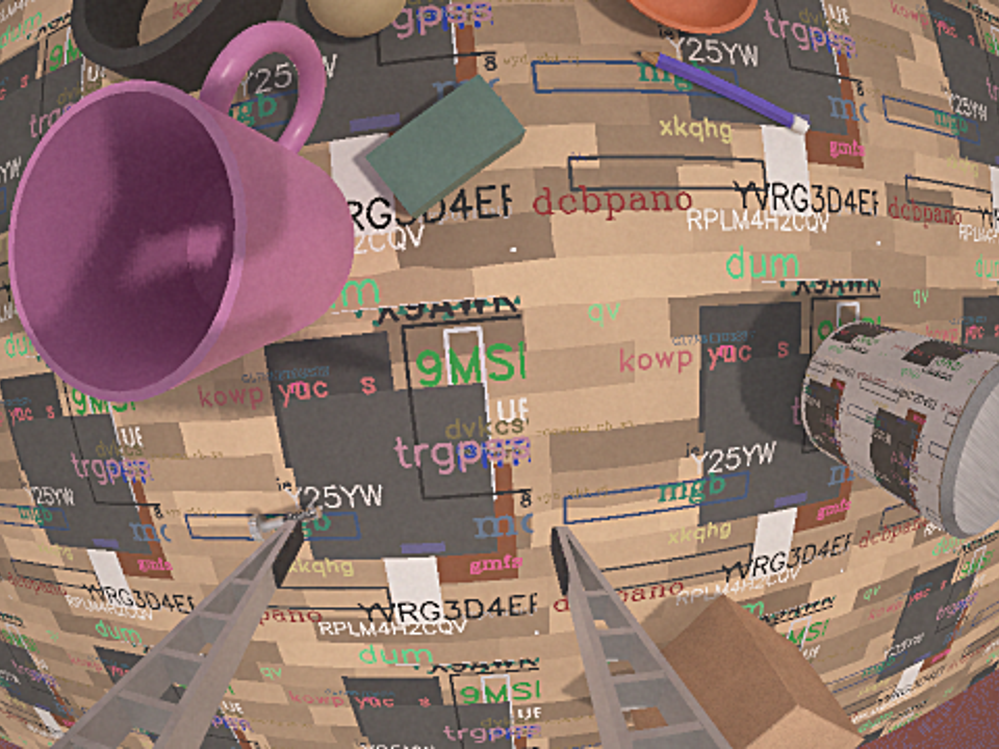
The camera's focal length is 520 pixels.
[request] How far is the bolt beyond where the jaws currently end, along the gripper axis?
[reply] about 11.2 cm
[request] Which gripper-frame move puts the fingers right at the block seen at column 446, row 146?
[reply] 0.1 cm to the right, then 10.2 cm up, then 10.3 cm forward
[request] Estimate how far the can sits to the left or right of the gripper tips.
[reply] 17.8 cm to the right
